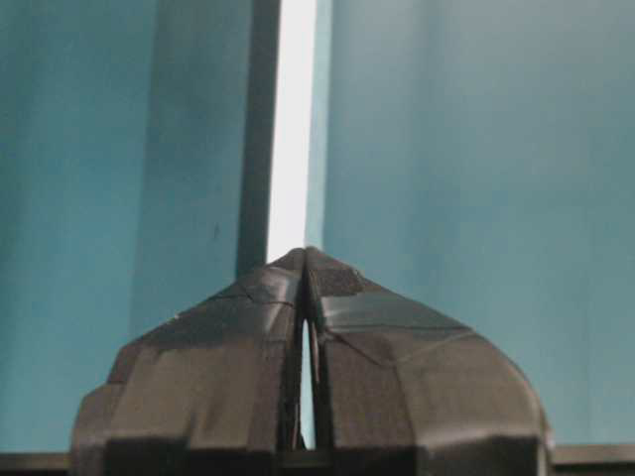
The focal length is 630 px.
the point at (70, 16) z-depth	33.4 centimeters
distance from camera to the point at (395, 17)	34.5 centimeters
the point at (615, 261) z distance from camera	33.2 centimeters
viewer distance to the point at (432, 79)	34.1 centimeters
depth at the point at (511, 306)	32.6 centimeters
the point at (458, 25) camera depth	34.7 centimeters
